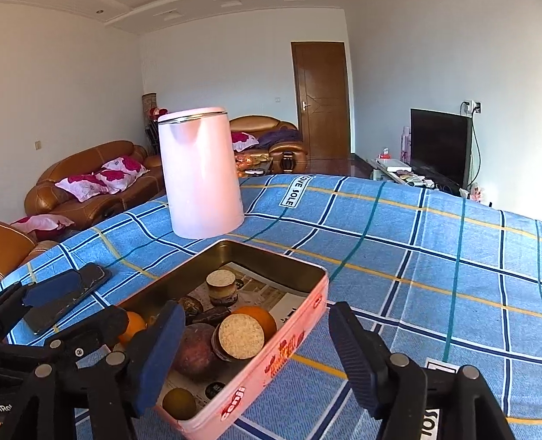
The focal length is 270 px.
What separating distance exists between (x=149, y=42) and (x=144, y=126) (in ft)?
5.239

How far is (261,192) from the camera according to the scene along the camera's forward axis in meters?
0.548

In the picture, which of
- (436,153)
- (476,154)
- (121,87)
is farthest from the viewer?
(121,87)

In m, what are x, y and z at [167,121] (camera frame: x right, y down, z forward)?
(-0.161, -0.159, 0.378)

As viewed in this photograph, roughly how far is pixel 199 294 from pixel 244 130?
371.6cm

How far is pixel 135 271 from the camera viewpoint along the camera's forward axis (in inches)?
13.79

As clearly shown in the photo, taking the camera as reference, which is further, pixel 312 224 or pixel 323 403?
pixel 312 224

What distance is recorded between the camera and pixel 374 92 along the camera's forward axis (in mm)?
3023

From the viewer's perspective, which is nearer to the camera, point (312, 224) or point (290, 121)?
point (312, 224)

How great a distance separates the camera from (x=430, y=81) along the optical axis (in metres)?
1.676

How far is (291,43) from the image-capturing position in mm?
3642

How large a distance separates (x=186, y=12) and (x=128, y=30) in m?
1.052

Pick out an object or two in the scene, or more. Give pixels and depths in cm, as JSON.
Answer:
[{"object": "small greenish-brown fruit", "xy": [179, 403], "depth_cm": 15.1}]

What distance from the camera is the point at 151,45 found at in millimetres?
3550

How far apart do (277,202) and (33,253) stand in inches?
39.35

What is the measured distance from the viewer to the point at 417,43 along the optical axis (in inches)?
66.44

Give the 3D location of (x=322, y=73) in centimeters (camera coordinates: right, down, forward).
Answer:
(88.2, -243.4, 387.1)

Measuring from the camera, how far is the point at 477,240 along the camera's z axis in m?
0.316
